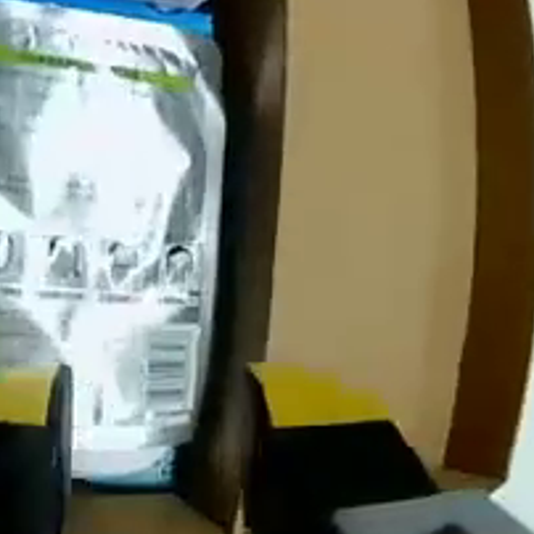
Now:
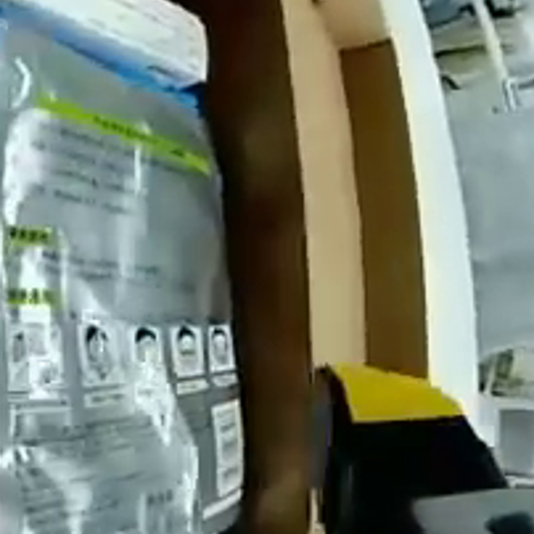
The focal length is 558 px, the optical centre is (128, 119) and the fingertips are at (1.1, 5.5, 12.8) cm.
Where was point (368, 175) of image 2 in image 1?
[490, 100]
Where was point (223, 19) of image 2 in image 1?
out of view
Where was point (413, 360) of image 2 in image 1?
[524, 321]
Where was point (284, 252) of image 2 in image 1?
[271, 174]
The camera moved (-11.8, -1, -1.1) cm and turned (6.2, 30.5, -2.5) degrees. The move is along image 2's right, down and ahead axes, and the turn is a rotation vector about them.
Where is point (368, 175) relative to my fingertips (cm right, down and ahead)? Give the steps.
Match in image 1: (490, 100)
Lens distortion: too large to triangulate
Estimated depth ~ 34.2 cm
Right of the camera ~ 15.8 cm
Down from the camera ~ 3.7 cm
From the fingertips = (right, down, depth) - fingertips = (15.8, 3.7, 34.2) - (1.1, 5.5, 12.8) = (14.7, -1.8, 21.4) cm
If I closed now, would that point be between the fingertips? no
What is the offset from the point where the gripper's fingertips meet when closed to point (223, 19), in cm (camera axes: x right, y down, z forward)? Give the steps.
Match in image 1: out of view, so can't triangulate
Estimated depth ~ 25.5 cm
Right of the camera = (x - centre x) * depth / focal length = (223 - 128) * 25.5 / 558 = 4.3 cm
Down from the camera = (y - centre y) * depth / focal length = (19 - 119) * 25.5 / 558 = -4.6 cm
From the fingertips = (right, down, depth) - fingertips = (4.3, -4.6, 25.5) - (1.1, 5.5, 12.8) = (3.2, -10.1, 12.7) cm
If I closed now, would that point be between the fingertips? no
